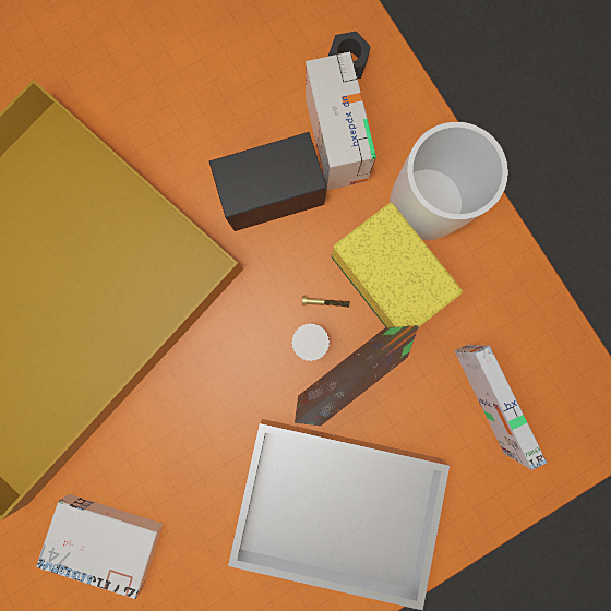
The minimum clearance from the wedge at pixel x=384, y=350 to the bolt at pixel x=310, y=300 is 32 millimetres.
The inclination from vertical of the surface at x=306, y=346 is 90°.
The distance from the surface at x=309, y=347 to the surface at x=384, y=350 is 93 millimetres.
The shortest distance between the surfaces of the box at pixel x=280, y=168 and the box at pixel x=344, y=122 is 6 millimetres.
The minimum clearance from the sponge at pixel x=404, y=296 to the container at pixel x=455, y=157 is 3 millimetres.
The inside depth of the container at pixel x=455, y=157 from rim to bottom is 69 millimetres.
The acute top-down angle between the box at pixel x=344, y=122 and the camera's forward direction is 13°.
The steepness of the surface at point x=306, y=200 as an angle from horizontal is 90°.
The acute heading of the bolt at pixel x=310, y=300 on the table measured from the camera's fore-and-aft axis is 85°.
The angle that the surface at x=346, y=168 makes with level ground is 89°.
